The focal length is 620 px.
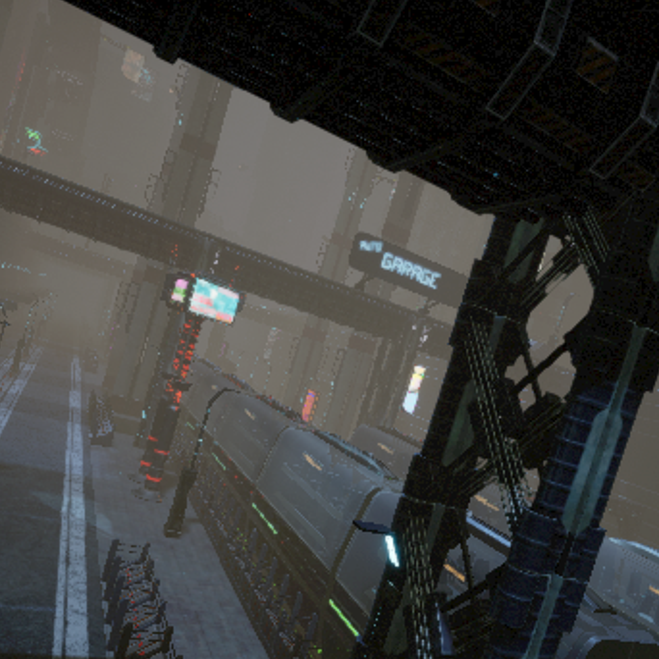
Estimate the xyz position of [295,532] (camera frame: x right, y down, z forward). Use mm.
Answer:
(-1033, 6560, 19115)

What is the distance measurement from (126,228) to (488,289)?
2730cm

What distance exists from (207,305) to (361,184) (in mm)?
36825

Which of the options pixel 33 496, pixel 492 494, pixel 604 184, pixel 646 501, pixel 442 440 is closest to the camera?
pixel 604 184

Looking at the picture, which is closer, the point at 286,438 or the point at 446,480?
the point at 446,480

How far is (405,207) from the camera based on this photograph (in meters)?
49.2

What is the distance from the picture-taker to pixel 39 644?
1290cm

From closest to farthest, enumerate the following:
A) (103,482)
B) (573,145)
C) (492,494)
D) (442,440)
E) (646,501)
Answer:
1. (573,145)
2. (442,440)
3. (103,482)
4. (646,501)
5. (492,494)

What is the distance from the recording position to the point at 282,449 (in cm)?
2385

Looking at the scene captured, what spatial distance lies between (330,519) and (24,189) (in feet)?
72.8

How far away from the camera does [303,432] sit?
24.1m

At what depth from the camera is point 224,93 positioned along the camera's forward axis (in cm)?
4447

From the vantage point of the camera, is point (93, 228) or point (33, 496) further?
point (93, 228)

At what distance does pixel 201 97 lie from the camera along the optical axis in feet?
144

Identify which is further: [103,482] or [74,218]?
[74,218]

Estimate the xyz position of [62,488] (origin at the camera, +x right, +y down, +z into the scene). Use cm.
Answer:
(-1015, 622, 2379)

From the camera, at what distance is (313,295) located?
36.7 m

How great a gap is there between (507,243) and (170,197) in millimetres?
37404

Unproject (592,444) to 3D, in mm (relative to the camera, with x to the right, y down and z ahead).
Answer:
(2971, 1299, 6618)

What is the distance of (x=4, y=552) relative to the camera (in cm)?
1698

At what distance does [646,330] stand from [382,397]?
3276 cm

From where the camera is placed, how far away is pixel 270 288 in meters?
35.8

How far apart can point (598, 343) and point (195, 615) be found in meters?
13.8
